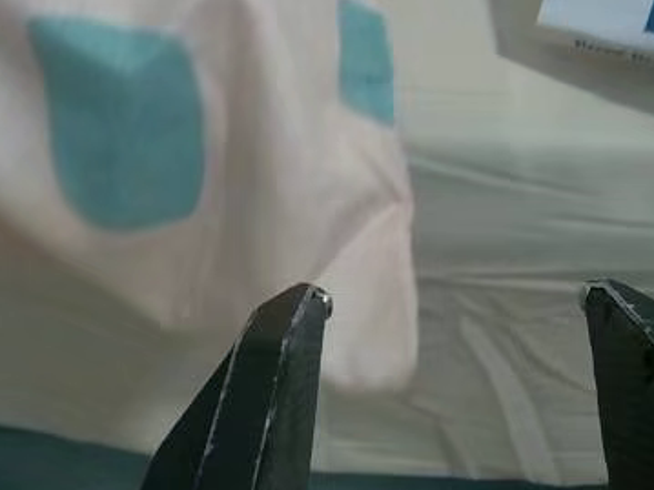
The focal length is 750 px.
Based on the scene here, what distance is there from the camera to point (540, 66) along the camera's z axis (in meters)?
0.240

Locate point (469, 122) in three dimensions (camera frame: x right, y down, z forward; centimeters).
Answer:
(4.7, -4.0, 23.8)

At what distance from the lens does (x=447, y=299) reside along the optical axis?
0.282 metres

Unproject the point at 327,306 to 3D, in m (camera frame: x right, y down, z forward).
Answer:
(0.000, 0.009, 0.115)

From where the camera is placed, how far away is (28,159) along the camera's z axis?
156 millimetres

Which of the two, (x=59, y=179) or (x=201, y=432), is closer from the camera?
(x=201, y=432)

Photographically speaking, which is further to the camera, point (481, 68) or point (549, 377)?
point (549, 377)

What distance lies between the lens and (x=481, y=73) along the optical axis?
9.45 inches

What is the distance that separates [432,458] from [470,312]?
11.9 centimetres

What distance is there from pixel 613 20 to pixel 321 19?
12.4 cm

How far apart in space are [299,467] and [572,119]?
0.180 metres

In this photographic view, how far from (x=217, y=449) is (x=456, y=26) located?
0.201 metres

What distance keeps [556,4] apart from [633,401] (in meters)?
0.188

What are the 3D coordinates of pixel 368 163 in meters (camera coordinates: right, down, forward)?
(0.010, -0.018, 0.164)

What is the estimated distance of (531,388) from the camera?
1.075 ft

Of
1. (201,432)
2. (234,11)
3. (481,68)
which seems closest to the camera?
(201,432)

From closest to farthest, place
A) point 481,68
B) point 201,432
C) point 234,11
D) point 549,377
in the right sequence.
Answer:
point 201,432 → point 234,11 → point 481,68 → point 549,377

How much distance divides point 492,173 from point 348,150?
96mm

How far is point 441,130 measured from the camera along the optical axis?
0.239 meters

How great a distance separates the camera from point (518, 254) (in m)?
0.262

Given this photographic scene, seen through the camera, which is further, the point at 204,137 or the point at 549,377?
the point at 549,377

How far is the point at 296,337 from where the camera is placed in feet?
0.311

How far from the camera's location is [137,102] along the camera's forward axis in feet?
0.498
